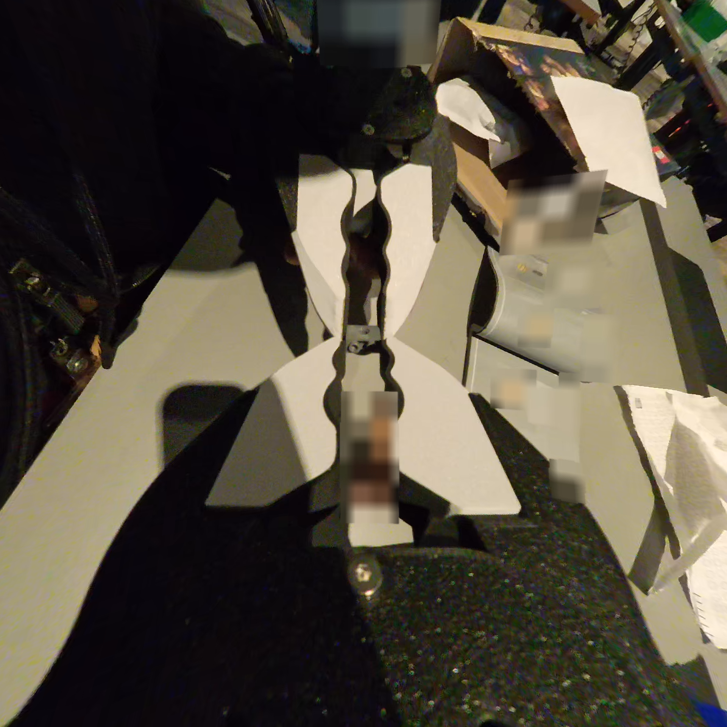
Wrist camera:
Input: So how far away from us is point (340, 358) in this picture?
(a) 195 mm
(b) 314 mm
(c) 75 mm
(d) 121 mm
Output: (d) 121 mm
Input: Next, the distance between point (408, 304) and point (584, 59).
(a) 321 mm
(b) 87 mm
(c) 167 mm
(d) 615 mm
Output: (d) 615 mm
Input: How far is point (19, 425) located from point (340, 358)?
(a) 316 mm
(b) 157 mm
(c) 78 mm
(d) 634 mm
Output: (b) 157 mm
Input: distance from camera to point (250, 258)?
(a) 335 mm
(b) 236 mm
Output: (b) 236 mm
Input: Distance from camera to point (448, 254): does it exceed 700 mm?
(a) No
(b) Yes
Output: (a) No
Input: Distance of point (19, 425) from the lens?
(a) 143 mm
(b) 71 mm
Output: (a) 143 mm
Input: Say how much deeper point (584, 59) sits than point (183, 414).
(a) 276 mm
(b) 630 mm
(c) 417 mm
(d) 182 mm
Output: (a) 276 mm
